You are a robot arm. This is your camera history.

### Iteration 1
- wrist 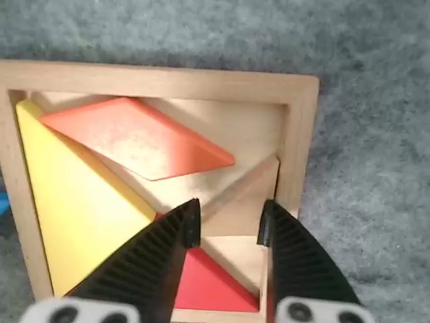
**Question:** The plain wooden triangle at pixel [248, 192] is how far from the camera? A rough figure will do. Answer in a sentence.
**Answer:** The plain wooden triangle at pixel [248, 192] sits about 12 cm away.


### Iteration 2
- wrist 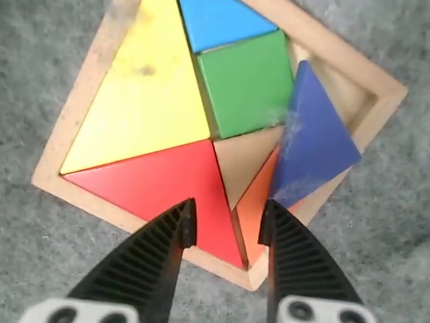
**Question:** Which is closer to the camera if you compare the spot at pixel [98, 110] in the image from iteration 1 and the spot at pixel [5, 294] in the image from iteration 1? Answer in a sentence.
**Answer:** That would be the spot at pixel [98, 110] in the image from iteration 1.

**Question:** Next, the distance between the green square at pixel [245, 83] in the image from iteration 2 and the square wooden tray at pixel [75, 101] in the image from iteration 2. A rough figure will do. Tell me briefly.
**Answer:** Roughly 7 cm.

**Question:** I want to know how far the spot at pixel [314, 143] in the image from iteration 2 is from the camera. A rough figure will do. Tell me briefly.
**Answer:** Depth: 13 cm.

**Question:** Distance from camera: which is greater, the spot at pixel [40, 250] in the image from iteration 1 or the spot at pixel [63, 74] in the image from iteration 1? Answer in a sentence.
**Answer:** It's the spot at pixel [40, 250] in the image from iteration 1.

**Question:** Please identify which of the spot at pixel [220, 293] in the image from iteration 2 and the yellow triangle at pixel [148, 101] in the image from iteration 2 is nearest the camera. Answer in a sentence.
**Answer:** That would be the yellow triangle at pixel [148, 101] in the image from iteration 2.

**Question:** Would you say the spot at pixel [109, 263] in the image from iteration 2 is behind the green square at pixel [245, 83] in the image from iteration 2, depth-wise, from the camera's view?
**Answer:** Nope.

